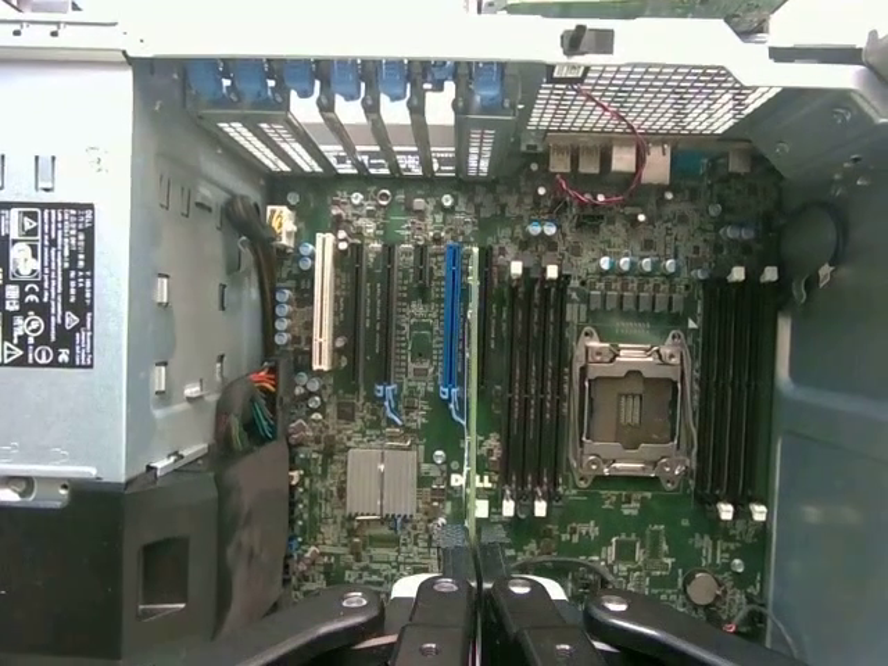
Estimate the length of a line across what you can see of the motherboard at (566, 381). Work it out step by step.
Actual size ≈ 30.4 cm
Opposite edges: (293, 373), (768, 388)
Size in pixels = sqrt((768 - 293)^2 + (388 - 373)^2) = 475 px
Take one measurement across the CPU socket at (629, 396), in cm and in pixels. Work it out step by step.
Actual size ≈ 8.3 cm
Opposite edges: (629, 344), (629, 475)
Size in pixels = 475 - 344 = 131 px
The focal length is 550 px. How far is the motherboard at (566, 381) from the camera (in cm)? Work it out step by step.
Distance = focal length * actual size / size in pixels = 550 * 30.4 / 475 = 35.2 cm
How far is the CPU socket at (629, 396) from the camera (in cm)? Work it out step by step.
Distance = focal length * actual size / size in pixels = 550 * 8.3 / 131 = 34.8 cm
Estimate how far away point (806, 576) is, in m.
0.309
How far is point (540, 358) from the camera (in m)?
0.348
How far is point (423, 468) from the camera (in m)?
0.355
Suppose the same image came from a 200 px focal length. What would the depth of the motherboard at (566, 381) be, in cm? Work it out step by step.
Distance = focal length * actual size / size in pixels = 200 * 30.4 / 475 = 12.8 cm
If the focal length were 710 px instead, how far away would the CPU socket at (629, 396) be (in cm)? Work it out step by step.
Distance = focal length * actual size / size in pixels = 710 * 8.3 / 131 = 45.0 cm
